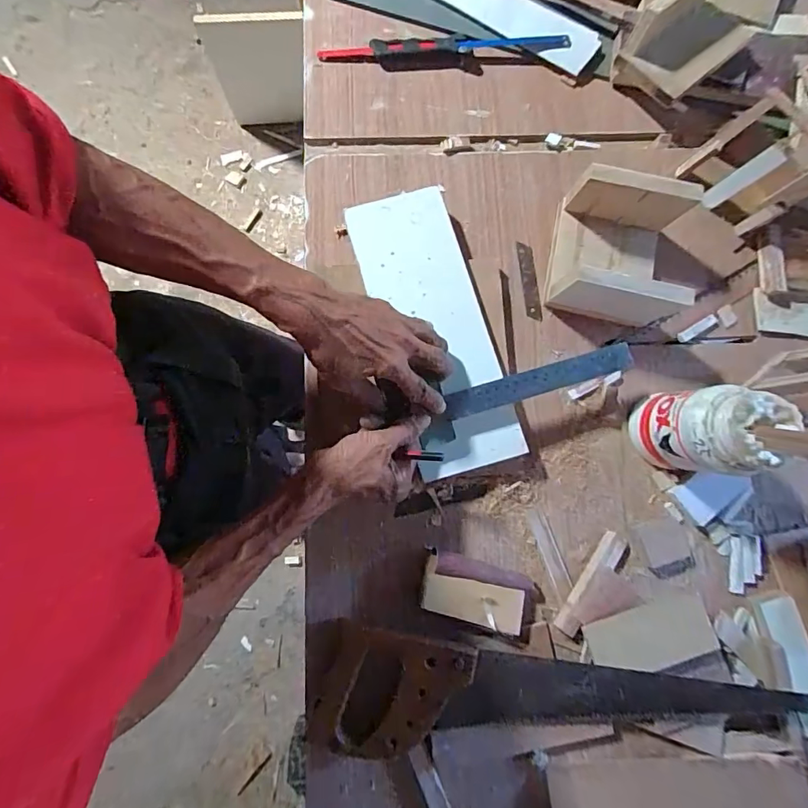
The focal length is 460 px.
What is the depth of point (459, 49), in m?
0.561
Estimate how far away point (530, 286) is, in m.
0.527
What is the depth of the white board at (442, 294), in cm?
48.3
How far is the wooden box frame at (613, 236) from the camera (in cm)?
48.4
